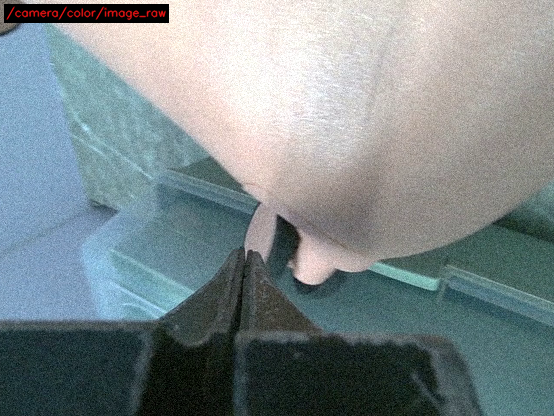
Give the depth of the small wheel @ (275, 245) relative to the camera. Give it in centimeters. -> 18.8 cm.
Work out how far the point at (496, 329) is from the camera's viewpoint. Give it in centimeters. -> 24.4 cm.
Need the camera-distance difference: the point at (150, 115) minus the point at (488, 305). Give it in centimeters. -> 21.4 cm.
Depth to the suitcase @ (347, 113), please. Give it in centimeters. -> 12.2 cm.
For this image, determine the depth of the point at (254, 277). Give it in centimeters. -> 10.7 cm.
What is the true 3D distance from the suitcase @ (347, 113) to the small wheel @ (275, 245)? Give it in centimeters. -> 8.6 cm.
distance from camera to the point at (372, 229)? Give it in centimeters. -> 15.1 cm.
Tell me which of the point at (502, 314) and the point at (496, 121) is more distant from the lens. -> The point at (502, 314).
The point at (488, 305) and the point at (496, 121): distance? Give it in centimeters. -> 18.6 cm.
